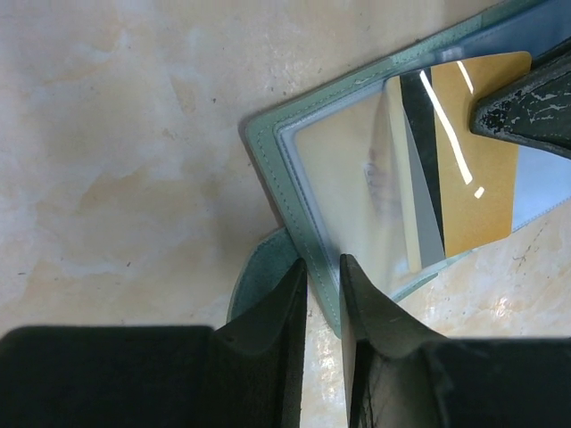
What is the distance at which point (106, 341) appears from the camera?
0.117 ft

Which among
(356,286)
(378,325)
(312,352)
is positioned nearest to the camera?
(378,325)

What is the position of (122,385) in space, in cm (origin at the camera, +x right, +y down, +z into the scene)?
(-1.3, 1.4, 3.3)

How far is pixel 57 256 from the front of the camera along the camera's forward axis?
0.396 ft

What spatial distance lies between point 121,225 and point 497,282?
0.623 ft

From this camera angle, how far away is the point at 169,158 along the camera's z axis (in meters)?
0.122

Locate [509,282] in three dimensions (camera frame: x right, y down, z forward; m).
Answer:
(0.129, 0.039, 0.209)

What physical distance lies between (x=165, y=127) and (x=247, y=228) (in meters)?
0.044

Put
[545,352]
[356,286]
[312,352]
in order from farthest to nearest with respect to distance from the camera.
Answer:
[312,352] > [356,286] > [545,352]

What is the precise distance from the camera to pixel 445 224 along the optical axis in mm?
162

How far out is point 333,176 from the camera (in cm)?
14.1

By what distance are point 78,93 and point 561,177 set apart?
21.2cm

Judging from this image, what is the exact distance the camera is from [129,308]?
0.135 m

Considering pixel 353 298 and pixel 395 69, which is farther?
pixel 395 69

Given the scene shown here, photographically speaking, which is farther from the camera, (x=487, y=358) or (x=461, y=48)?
(x=461, y=48)

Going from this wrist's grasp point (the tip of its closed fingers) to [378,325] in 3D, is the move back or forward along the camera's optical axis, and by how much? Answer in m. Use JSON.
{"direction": "back", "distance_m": 0.068}

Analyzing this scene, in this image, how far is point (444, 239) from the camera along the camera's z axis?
165 millimetres

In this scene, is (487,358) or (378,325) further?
(378,325)

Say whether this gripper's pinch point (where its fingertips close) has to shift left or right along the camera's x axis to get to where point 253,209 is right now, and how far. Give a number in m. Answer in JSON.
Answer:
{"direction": "left", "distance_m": 0.026}

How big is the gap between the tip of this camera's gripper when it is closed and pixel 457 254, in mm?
78

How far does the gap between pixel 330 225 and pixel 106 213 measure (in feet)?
0.248

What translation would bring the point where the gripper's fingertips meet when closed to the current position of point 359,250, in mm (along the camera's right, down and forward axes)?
(15, -5, 7)

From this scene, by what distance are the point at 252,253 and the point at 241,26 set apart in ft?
0.248

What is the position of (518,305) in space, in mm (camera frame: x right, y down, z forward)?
(142, 56, 220)

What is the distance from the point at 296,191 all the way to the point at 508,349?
10.9cm

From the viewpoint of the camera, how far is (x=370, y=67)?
0.132 meters

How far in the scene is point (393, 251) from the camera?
6.38 inches
